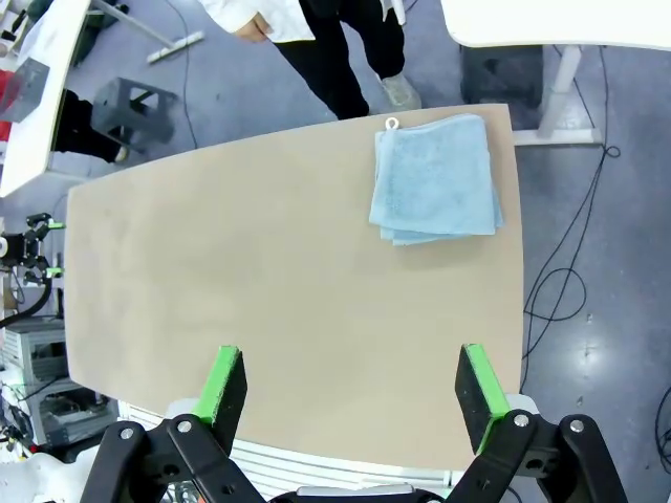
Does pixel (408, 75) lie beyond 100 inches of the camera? No.
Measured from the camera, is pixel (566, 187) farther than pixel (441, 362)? Yes.
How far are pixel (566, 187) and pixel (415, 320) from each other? Approximately 42.7 inches.
